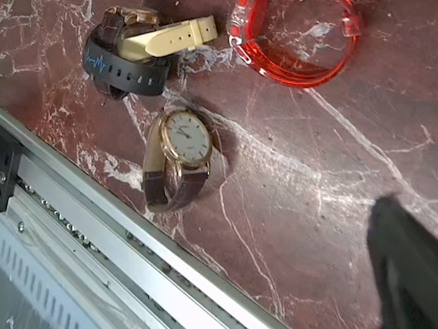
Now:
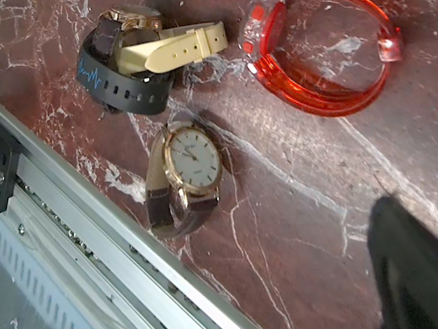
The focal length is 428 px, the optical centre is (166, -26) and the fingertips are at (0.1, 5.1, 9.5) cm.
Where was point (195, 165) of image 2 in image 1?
[188, 141]
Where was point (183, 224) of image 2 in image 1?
[175, 201]
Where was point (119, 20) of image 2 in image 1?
[122, 14]
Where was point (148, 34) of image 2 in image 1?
[147, 28]
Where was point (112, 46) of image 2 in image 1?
[116, 37]
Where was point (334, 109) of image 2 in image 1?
[308, 84]
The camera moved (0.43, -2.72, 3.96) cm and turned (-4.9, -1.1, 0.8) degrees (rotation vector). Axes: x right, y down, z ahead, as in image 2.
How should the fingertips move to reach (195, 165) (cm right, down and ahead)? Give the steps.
Same point in image 1: (188, 141)
Lens distortion: small
Without the rotation = (188, 141) rotated by (4.9, 1.1, -0.8) degrees = (198, 100)
Parallax in y = 100 − 165 = -65 px
Pixels from centre = 100 − (-26) = 126 px
Depth = (focal length × move down − pixels from centre × move ahead) ÷ parallax = (428 × (-2.72) − 126 × 3.96) ÷ (-65) = (-1164.16 − 498.96) ÷ (-65) = -1663.12 ÷ (-65) = 25.6 cm
Right of the camera ≈ 1.7 cm
Down from the camera ≈ 10.6 cm
From the fingertips = (right, down, depth) − fingertips = (1.7, 10.6, 25.6) − (0.1, 5.1, 9.5) = (1.6, 5.5, 16.1) cm
Would the fingertips close on that exact spot? no
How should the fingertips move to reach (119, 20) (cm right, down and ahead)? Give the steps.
Same point in image 1: (122, 14)
Lens distortion: small
Without the rotation = (122, 14) rotated by (4.9, 1.1, -0.8) degrees = (131, -22)
Parallax in y = -22 − 20 = -42 px
Pixels from centre = -22 − (-26) = 4 px
Depth = (focal length × move down − pixels from centre × move ahead) ÷ parallax = (428 × (-2.72) − 4 × 3.96) ÷ (-42) = (-1164.16 − 15.84) ÷ (-42) = -1180 ÷ (-42) = 28.1 cm
Right of the camera ≈ -3.0 cm
Down from the camera ≈ 2.8 cm
From the fingertips = (right, down, depth) − fingertips = (-3.0, 2.8, 28.1) − (0.1, 5.1, 9.5) = (-3.1, -2.3, 18.6) cm
Would the fingertips close on that exact spot? no
